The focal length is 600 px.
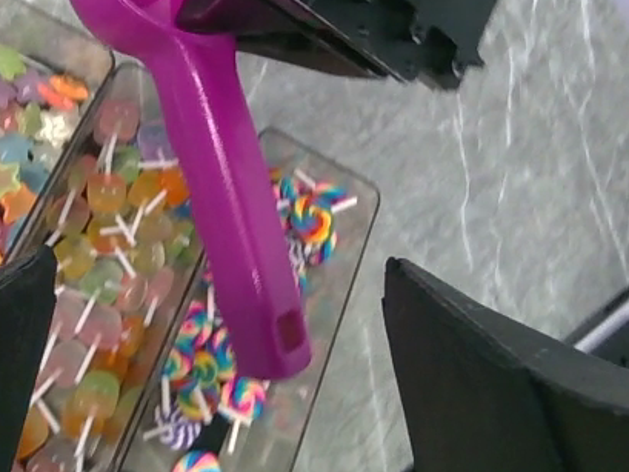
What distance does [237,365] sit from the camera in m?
0.198

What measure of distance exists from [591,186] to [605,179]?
0.68 inches

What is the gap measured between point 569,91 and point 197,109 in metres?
0.410

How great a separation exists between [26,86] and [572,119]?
40.9cm

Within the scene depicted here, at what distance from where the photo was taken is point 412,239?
1.357 feet

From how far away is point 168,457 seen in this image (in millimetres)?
322

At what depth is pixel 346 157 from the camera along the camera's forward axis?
0.400 metres

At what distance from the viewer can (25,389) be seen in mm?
125

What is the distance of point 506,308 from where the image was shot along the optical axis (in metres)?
0.439

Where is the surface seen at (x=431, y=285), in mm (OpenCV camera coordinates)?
(23, 10, 124)

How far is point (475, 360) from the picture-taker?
94 millimetres

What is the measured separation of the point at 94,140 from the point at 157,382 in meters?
0.135

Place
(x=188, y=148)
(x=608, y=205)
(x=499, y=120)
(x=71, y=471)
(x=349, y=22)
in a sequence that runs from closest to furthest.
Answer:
1. (x=349, y=22)
2. (x=188, y=148)
3. (x=71, y=471)
4. (x=499, y=120)
5. (x=608, y=205)

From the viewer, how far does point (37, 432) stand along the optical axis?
288 mm

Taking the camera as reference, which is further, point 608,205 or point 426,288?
point 608,205

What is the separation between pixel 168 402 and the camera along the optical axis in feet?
1.023

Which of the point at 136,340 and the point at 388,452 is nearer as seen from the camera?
the point at 136,340

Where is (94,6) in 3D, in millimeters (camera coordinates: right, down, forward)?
(-69, -72, 178)

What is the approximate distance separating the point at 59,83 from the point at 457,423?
29.6 cm

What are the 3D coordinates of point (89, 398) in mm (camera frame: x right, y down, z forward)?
(-114, 83, 298)

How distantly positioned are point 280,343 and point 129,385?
151 mm

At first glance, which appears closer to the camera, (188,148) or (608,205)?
(188,148)

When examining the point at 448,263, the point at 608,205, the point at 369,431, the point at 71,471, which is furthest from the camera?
the point at 608,205
